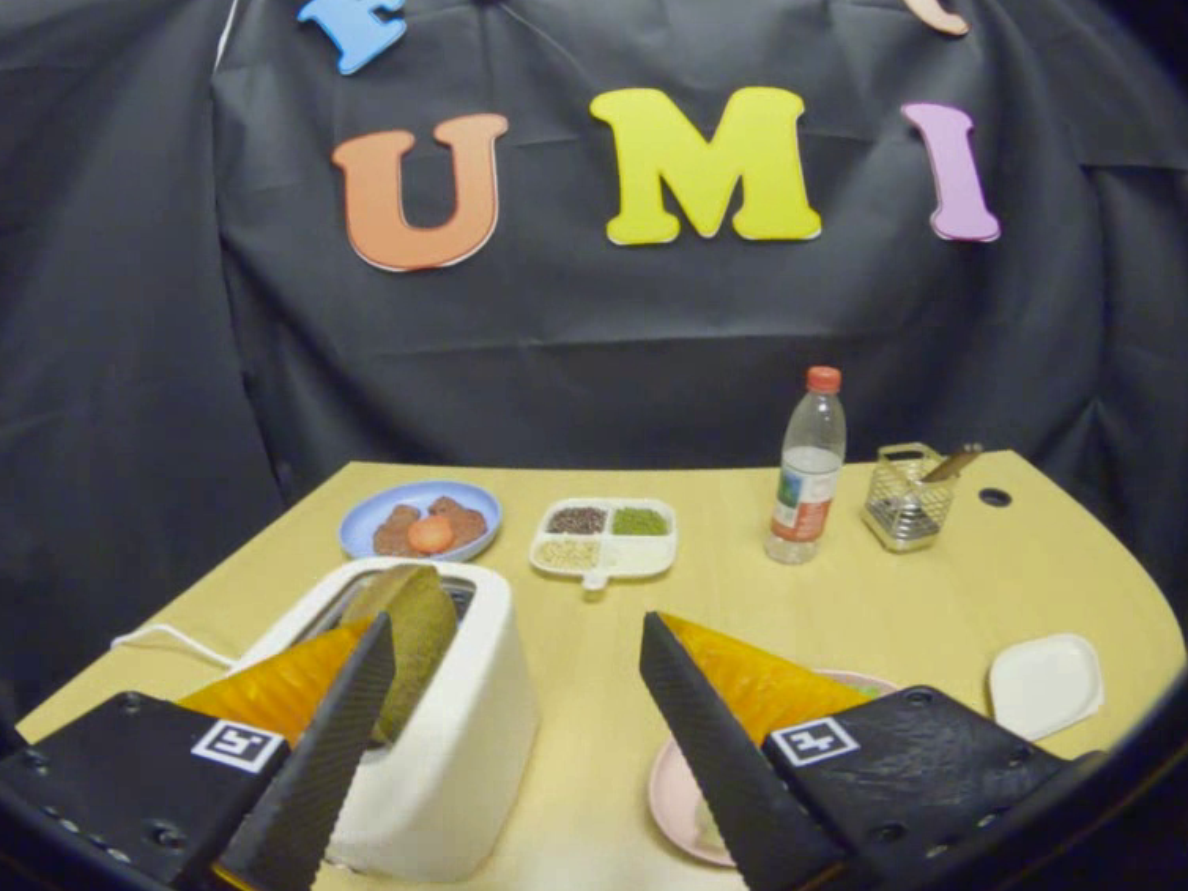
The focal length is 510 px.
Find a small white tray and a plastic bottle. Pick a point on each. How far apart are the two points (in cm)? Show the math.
Small white tray: pixel (634, 557), depth ≈ 49.5 cm
Plastic bottle: pixel (815, 434), depth ≈ 42.2 cm
Offset in the image plane ≈ 21.9 cm
Depth offset = 49.5 − 42.2 = 7.3 cm
Distance = √(offset in the image plane² + depth offset²) = √(21.9² + 7.3²) = 23.1 cm
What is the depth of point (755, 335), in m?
0.746
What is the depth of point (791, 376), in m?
0.753
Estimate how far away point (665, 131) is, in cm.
68.6
